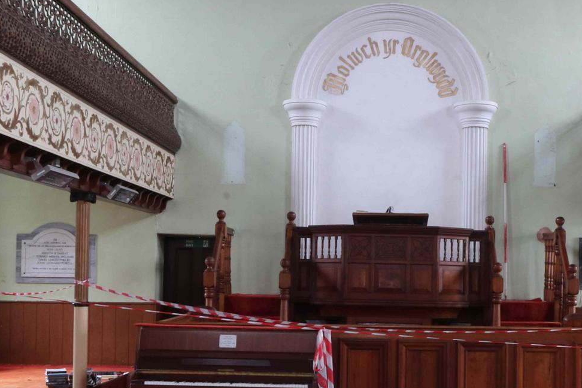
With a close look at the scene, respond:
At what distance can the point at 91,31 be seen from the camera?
7.02 metres

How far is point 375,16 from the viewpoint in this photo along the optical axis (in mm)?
9785

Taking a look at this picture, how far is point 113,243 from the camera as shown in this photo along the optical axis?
9.69m

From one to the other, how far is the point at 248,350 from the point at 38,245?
15.8 ft

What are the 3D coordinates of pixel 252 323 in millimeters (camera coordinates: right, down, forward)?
(-352, 1224, 6437)

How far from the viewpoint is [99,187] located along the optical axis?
7.63m

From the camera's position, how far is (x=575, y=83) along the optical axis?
30.9ft

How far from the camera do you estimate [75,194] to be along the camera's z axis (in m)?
7.39

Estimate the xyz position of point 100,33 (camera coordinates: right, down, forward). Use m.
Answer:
(-1.84, -1.56, 7.18)

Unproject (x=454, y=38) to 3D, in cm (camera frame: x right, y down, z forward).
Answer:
(231, -217, 963)

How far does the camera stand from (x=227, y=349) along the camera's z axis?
5921 mm

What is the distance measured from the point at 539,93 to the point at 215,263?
514 centimetres

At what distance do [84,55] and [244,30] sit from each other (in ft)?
11.5

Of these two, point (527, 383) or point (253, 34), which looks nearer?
point (527, 383)

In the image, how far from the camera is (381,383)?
19.8ft

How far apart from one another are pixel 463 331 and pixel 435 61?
4.95m

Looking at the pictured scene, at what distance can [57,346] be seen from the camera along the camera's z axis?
30.6 feet

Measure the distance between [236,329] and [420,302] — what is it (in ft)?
7.52

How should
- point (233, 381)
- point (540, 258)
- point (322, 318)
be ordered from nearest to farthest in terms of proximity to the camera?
point (233, 381)
point (322, 318)
point (540, 258)

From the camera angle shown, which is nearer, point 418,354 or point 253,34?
point 418,354

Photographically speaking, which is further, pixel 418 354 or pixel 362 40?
pixel 362 40

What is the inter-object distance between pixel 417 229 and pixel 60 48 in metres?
3.88

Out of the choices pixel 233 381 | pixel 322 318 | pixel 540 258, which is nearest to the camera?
pixel 233 381
